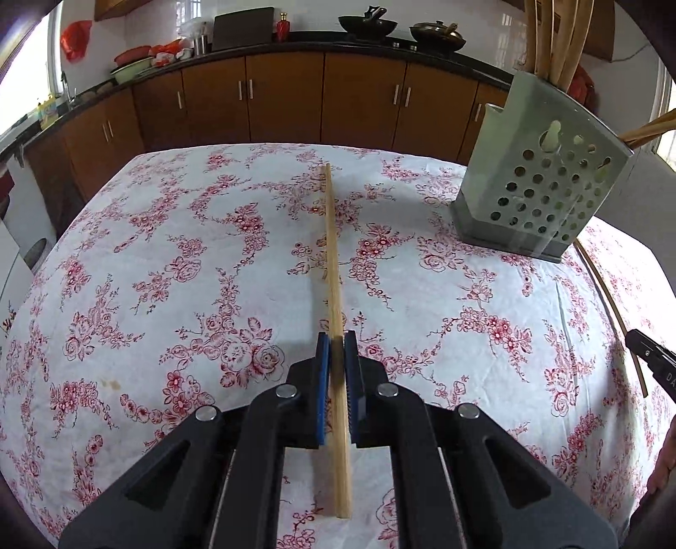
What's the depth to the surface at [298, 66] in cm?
90.3
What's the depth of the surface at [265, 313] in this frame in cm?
13.9
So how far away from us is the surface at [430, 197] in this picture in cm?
22.6
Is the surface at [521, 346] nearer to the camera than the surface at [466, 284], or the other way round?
surface at [521, 346]
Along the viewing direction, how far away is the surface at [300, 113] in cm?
110.0
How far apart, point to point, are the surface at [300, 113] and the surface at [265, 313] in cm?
126.6
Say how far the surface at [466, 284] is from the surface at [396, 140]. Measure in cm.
126.0
